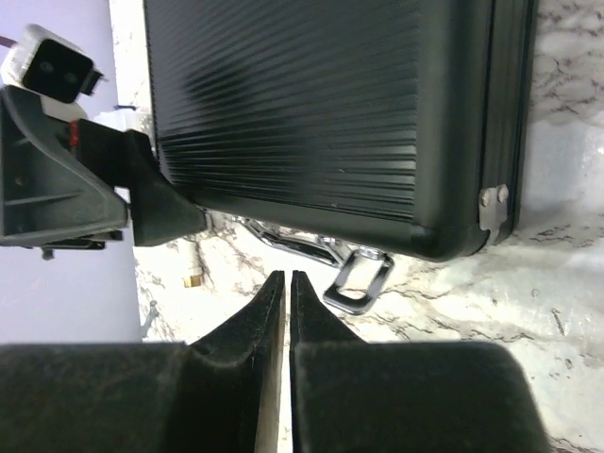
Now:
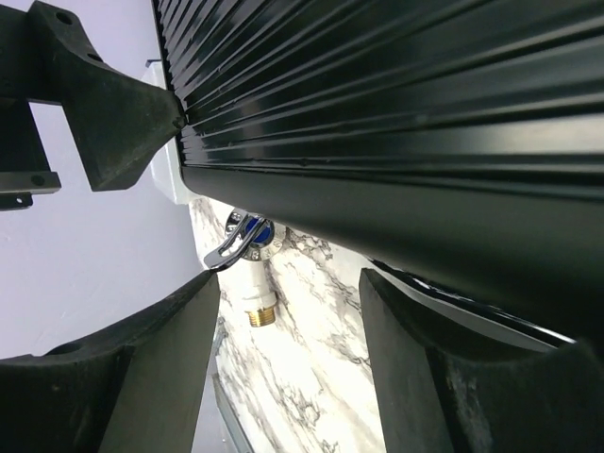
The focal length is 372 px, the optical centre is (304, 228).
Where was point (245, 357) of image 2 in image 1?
[174, 326]
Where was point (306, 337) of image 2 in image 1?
[220, 291]
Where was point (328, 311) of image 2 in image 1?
[234, 270]
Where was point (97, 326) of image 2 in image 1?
[34, 311]
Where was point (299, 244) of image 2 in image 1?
[219, 233]
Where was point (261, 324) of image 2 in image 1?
[192, 285]
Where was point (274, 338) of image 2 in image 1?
[198, 300]
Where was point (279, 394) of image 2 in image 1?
hidden
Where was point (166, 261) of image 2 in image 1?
[103, 258]
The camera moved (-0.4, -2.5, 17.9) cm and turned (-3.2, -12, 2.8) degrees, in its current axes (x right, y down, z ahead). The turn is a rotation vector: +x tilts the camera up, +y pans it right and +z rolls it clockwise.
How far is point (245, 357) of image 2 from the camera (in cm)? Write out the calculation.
Same point in image 1: (174, 326)
Lens distortion: small
Without the rotation = (174, 326) rotated by (3.2, 12, -2.8) degrees = (262, 304)
Parallax in y = 304 − 357 = -53 px
Pixels from centre = 304 − 228 = 76 px
Depth = (focal length × move down − pixels from centre × move ahead) ÷ parallax = (372 × (-2.5) − 76 × 17.9) ÷ (-53) = (-930 − 1360.4) ÷ (-53) = -2290.4 ÷ (-53) = 43.2 cm
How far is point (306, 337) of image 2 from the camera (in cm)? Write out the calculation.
Same point in image 1: (220, 291)
Lens distortion: small
Without the rotation = (220, 291) rotated by (3.2, 12, -2.8) degrees = (302, 271)
Parallax in y = 271 − 337 = -66 px
Pixels from centre = 271 − 228 = 43 px
Depth = (focal length × move down − pixels from centre × move ahead) ÷ parallax = (372 × (-2.5) − 43 × 17.9) ÷ (-66) = (-930 − 769.7) ÷ (-66) = -1699.7 ÷ (-66) = 25.8 cm
